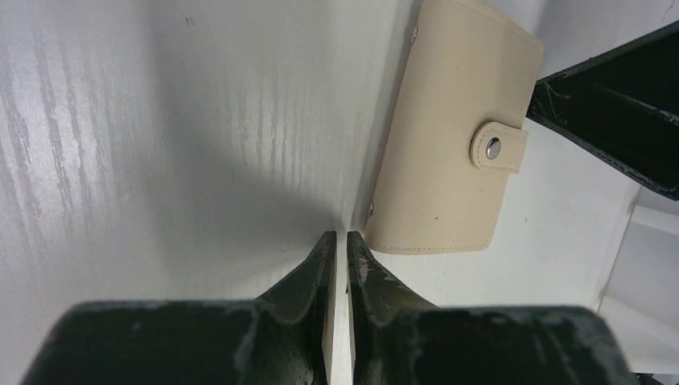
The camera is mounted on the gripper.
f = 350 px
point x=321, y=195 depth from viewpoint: 0.14 m.
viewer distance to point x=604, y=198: 0.27 m.
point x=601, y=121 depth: 0.14 m.
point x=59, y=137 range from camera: 0.10 m.
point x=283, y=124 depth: 0.13 m.
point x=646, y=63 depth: 0.13 m.
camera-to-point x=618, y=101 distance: 0.14 m.
